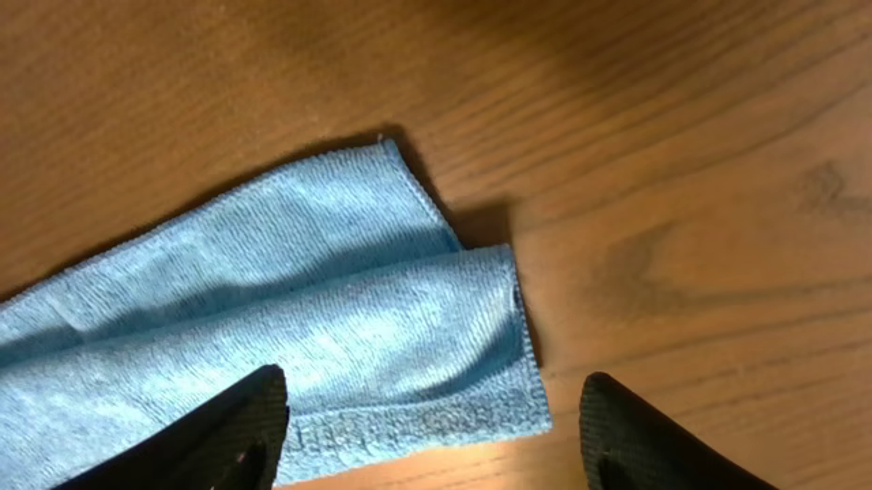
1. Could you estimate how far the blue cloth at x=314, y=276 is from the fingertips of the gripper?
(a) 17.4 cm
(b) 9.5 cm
(b) 9.5 cm
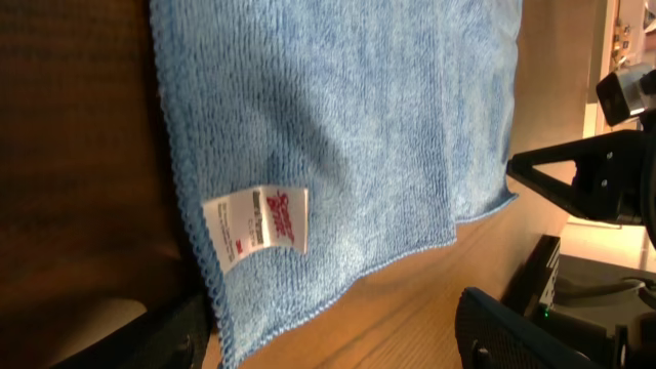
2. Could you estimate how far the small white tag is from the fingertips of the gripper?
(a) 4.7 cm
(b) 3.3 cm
(b) 3.3 cm
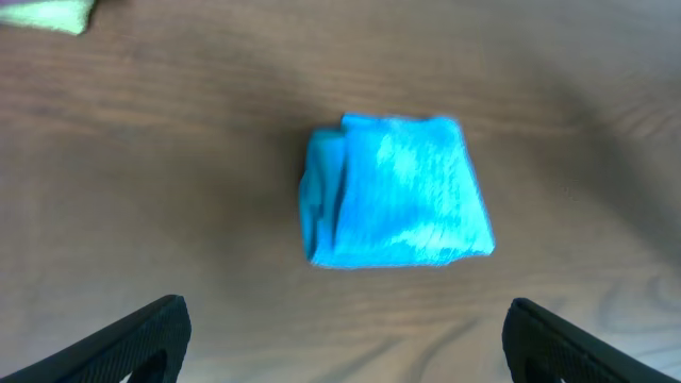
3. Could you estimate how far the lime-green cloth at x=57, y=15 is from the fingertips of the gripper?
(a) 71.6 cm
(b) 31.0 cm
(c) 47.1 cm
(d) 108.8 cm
(b) 31.0 cm
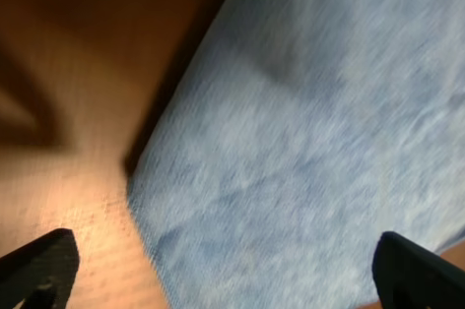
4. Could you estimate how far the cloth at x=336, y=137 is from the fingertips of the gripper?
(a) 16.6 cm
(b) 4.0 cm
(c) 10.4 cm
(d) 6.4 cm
(c) 10.4 cm
